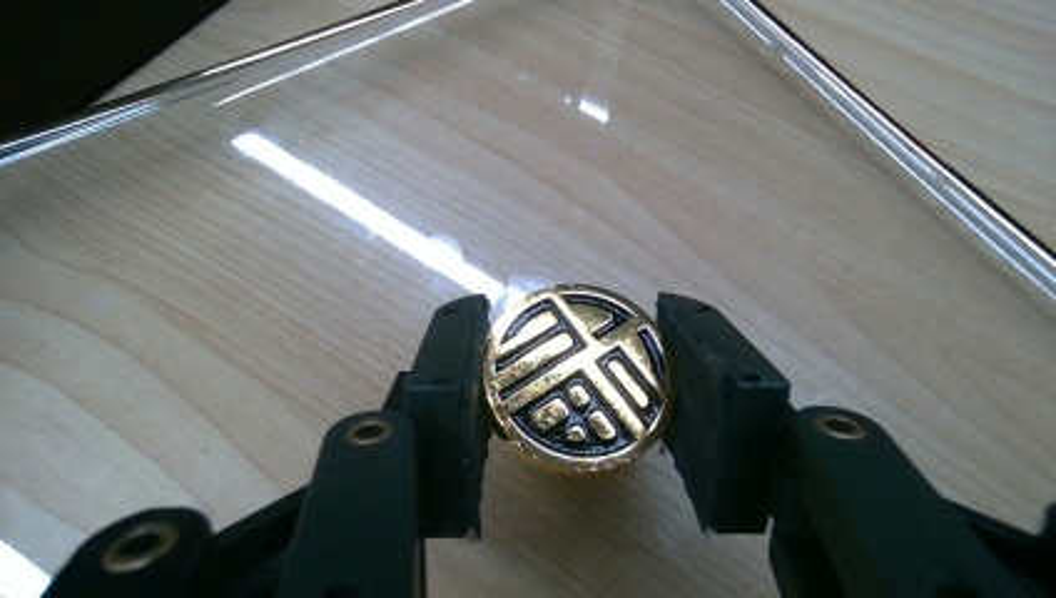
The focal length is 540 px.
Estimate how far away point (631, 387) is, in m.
0.082
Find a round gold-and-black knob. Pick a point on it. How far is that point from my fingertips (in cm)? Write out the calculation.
Where the fingertips would meet: at (569, 330), depth ≈ 11.2 cm
Round gold-and-black knob: at (579, 377), depth ≈ 8.2 cm
Ahead = object depth - fingertip depth = 8.2 - 11.2 = -3.0 cm
Right of the fingertips ≈ -0.1 cm
Down from the fingertips ≈ 0.5 cm
Distance = √(ahead² + right² + down²) = √((-3.0)² + (-0.1)² + 0.5²) = 3.0 cm
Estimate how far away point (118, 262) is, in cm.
13.6
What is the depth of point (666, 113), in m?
0.163
